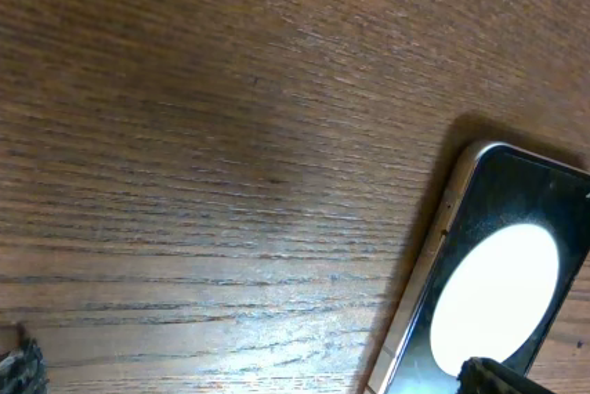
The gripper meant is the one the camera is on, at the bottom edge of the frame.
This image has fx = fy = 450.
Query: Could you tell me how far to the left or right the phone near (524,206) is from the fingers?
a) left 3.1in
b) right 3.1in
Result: b) right 3.1in
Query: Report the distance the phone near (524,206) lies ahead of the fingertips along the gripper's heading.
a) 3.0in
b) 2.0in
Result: b) 2.0in
